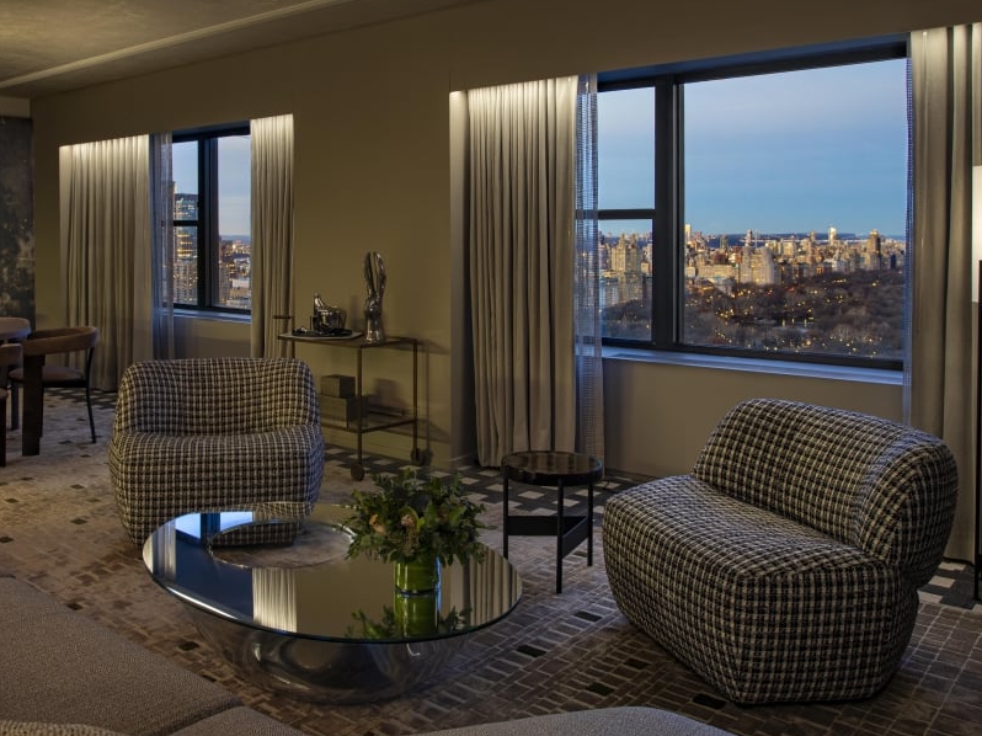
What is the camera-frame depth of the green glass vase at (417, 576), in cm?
278.1
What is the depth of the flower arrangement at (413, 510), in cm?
272.9
